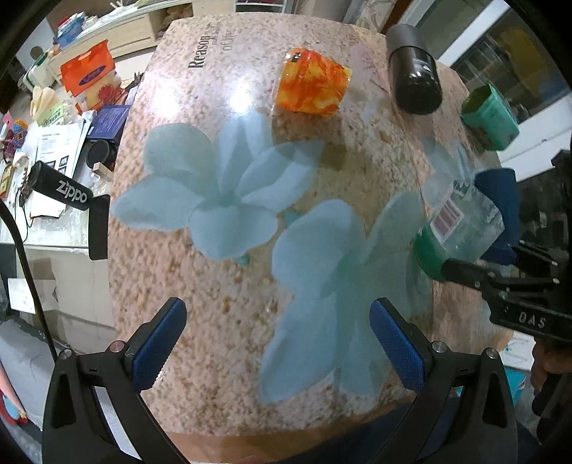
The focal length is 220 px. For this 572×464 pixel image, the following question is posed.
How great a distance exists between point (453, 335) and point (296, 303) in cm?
21.9

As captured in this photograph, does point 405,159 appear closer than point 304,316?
No

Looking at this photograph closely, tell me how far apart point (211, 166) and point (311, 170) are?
0.289 ft

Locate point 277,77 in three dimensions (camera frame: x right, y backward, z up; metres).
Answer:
(-0.005, -0.200, 0.181)

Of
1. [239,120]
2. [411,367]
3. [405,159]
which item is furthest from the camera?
[405,159]

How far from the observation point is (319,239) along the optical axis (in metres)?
0.182

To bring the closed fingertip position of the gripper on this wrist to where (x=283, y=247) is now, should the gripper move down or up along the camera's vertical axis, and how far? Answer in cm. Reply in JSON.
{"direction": "up", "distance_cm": 2.7}

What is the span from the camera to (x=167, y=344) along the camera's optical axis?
0.264 feet

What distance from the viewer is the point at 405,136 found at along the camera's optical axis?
215mm

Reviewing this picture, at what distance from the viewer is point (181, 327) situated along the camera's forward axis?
0.097 meters

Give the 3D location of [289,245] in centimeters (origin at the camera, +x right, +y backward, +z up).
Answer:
(0.7, -17.7, -0.6)

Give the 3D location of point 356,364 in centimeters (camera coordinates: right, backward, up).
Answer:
(7.0, -17.2, -11.9)

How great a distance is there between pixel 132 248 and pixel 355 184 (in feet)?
0.686

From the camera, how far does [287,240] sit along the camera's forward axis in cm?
17.7

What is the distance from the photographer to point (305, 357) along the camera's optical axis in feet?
0.547

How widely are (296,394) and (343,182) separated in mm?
199

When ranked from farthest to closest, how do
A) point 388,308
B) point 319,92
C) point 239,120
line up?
point 239,120
point 319,92
point 388,308

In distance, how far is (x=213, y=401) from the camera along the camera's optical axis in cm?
14.9

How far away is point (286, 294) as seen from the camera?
172 millimetres

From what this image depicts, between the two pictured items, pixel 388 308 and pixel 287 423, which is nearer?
pixel 388 308

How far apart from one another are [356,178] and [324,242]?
71 millimetres

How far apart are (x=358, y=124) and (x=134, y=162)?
0.231 m

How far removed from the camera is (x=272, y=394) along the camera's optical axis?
158 mm

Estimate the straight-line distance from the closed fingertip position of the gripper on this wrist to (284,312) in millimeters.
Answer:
47

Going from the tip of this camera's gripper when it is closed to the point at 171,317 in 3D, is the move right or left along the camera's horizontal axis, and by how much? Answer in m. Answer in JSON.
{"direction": "left", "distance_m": 0.051}

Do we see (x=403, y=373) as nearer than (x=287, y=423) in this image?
Yes

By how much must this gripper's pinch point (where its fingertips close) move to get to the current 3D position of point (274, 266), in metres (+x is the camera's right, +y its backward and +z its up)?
(-0.005, -0.043, 0.012)
